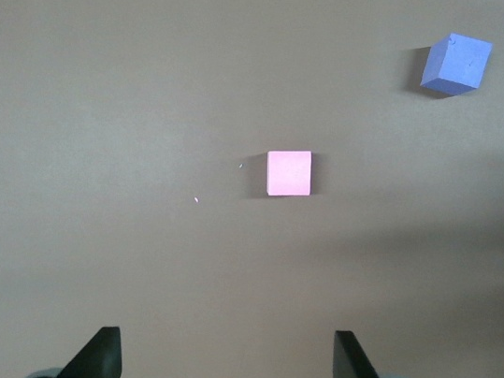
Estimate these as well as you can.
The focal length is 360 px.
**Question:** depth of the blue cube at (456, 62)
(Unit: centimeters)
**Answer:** That's 49.8 cm.

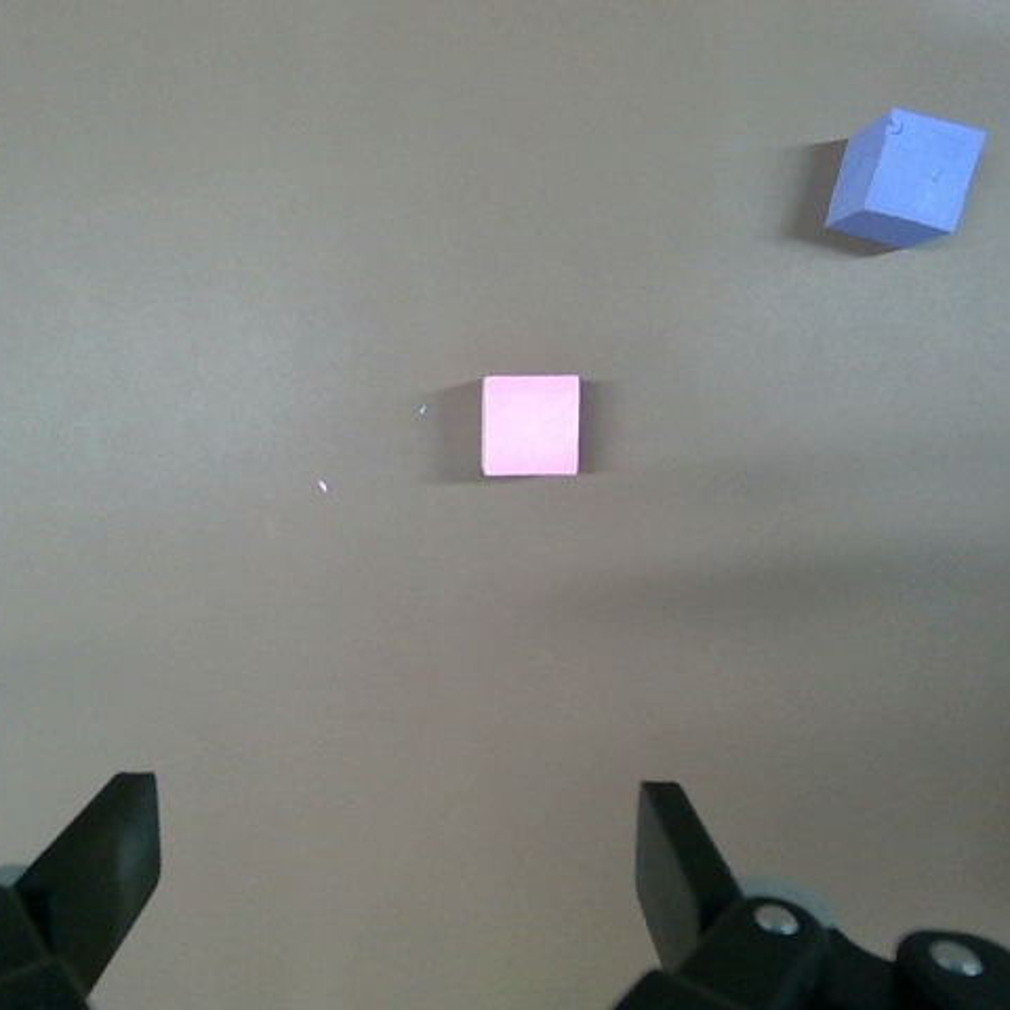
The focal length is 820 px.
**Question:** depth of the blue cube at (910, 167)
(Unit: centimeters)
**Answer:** That's 49.7 cm.

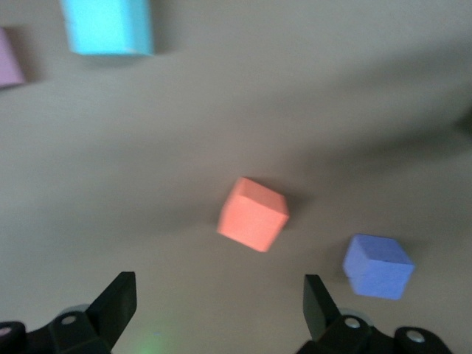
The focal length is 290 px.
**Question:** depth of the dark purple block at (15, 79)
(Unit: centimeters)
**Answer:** That's 34.0 cm.

